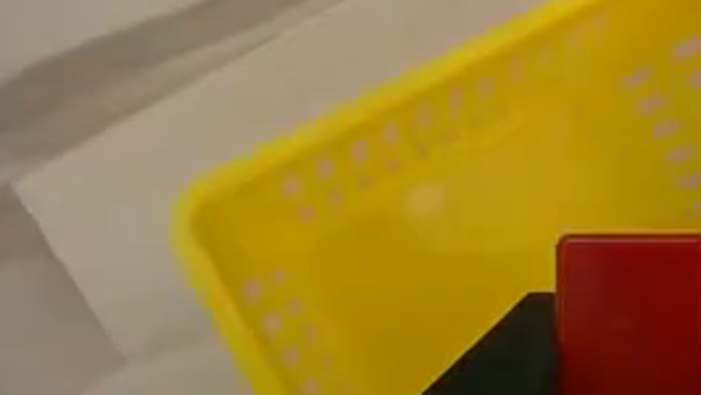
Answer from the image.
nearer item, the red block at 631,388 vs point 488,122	red block at 631,388
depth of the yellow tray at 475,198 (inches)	8.4
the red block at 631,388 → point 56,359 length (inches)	6.2
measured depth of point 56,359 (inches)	8.2
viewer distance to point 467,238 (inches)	8.3
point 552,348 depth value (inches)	3.3
